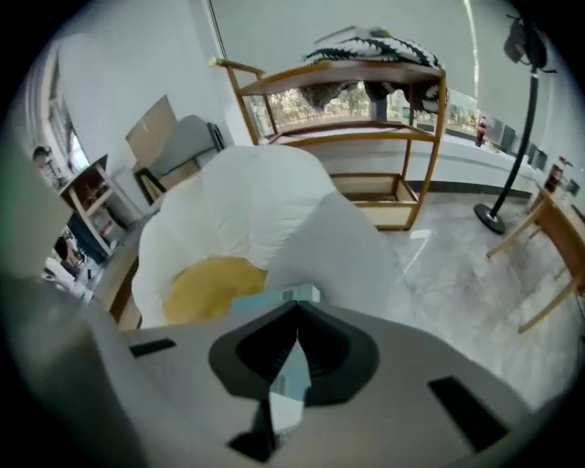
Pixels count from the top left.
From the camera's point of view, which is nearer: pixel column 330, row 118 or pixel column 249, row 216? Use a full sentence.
In this photo, of pixel column 330, row 118 and pixel column 249, row 216, the one closer to the camera is pixel column 249, row 216.

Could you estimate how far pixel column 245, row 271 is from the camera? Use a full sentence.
Pixel column 245, row 271 is at a depth of 438 millimeters.

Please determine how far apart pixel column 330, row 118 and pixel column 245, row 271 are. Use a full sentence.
Pixel column 245, row 271 lies at a distance from pixel column 330, row 118 of about 1110 millimeters.

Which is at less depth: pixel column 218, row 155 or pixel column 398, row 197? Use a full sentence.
Measured from the camera, the closer of pixel column 218, row 155 and pixel column 398, row 197 is pixel column 218, row 155.

